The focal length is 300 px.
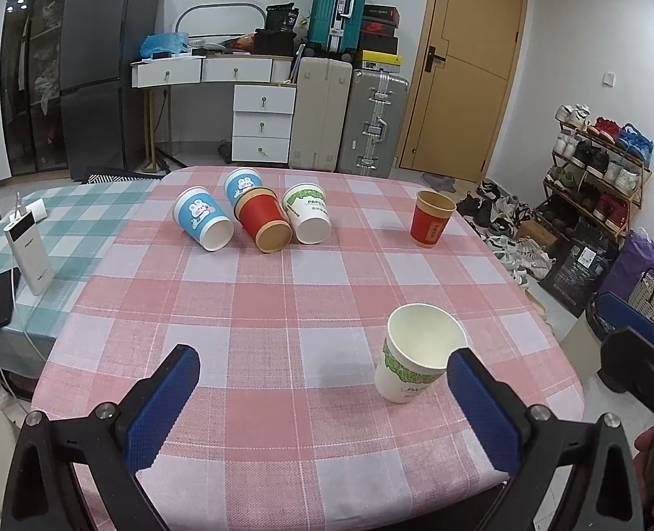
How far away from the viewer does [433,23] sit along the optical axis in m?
1.709

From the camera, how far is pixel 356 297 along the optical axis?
1.271ft

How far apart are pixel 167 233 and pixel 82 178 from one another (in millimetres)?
1856

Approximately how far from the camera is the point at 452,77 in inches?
79.88

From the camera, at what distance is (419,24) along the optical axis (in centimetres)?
171.4

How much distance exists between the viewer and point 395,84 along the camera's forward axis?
152.0 cm

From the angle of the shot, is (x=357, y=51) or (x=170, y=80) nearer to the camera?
(x=170, y=80)

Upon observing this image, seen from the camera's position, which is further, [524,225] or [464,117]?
[464,117]

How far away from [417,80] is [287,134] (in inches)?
50.45

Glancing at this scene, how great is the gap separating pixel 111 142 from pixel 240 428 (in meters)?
1.988

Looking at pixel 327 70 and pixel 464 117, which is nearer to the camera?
pixel 327 70

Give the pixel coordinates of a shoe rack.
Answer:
[596,176]

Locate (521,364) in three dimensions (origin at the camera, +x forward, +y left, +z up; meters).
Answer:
(0.325, -0.264, -0.135)

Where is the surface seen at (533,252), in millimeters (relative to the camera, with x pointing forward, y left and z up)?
(1400, -1181, 73)

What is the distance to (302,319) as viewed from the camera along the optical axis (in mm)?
344

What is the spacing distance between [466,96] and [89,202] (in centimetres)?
281.0

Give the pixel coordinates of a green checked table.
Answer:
[65, 229]

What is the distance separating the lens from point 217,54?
1.299m

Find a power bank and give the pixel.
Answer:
(29,253)

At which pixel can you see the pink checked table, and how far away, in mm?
(282,297), 368 mm

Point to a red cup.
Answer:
(432, 220)

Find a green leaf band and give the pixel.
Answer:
(405, 371)

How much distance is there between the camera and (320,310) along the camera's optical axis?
361 millimetres
